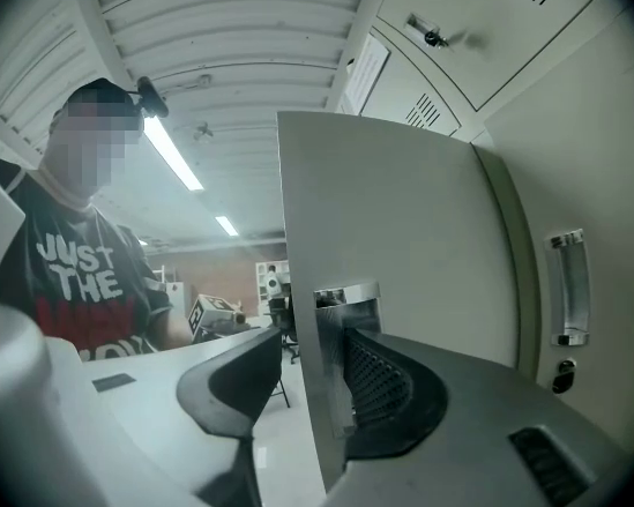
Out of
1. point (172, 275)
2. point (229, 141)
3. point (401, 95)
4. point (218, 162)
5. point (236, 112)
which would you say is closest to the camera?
point (401, 95)

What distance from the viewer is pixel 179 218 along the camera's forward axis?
10.659 ft

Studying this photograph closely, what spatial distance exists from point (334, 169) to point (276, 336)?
0.115m

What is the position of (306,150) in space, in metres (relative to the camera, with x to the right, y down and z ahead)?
(-0.007, -0.074, 0.114)

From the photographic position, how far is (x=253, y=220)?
4.146m

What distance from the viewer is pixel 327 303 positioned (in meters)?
0.103

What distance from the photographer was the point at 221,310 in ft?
0.919

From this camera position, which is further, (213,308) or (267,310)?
(267,310)

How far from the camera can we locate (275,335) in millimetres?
95

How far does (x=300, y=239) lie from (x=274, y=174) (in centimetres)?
281.4

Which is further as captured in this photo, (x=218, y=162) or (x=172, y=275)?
(x=172, y=275)

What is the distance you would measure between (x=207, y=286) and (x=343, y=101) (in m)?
5.423

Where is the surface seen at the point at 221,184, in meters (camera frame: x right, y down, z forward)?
(-1.557, -1.115, 2.482)

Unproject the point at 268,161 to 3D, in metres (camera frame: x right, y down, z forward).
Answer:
(-0.677, -1.288, 2.193)

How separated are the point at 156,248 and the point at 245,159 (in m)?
4.520

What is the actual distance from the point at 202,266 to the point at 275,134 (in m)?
4.430

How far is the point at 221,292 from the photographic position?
4.603 meters

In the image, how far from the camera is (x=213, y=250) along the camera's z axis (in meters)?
4.717

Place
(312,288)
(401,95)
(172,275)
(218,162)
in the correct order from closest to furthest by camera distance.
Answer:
(312,288) < (401,95) < (218,162) < (172,275)

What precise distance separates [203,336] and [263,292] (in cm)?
486.6

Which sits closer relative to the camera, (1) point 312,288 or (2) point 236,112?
(1) point 312,288

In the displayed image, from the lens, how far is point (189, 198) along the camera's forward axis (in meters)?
2.648

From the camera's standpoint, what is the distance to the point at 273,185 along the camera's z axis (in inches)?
111.33
